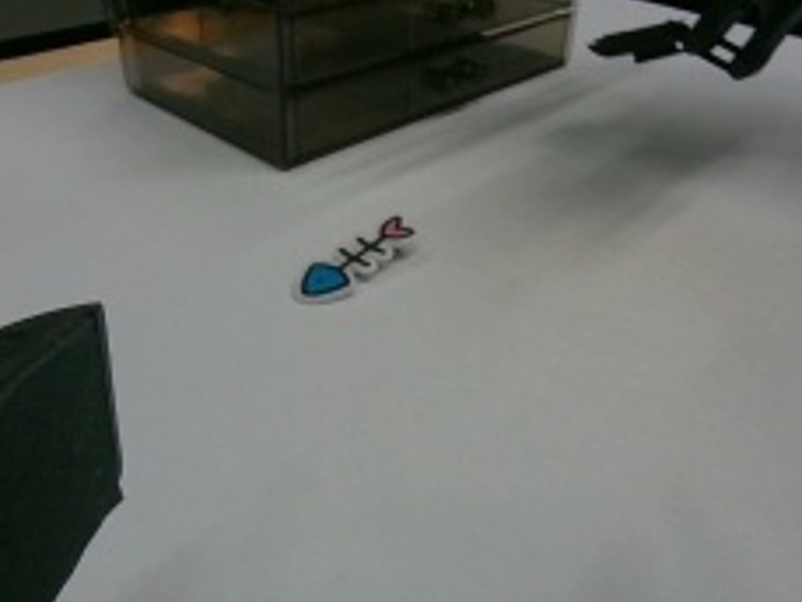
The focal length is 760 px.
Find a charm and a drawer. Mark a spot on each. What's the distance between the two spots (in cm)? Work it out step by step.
Charm: pixel (330, 278), depth: about 27.2 cm
Drawer: pixel (271, 50), depth: about 31.6 cm
Offset in the image plane: about 10.1 cm
Depth offset = 31.6 - 27.2 = 4.4 cm
Total distance = sqrt(offset in the image plane^2 + depth offset^2) = sqrt(10.1^2 + 4.4^2) = 11.0 cm
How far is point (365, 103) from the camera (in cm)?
36.2
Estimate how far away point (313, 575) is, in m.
0.177
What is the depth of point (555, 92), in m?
0.443
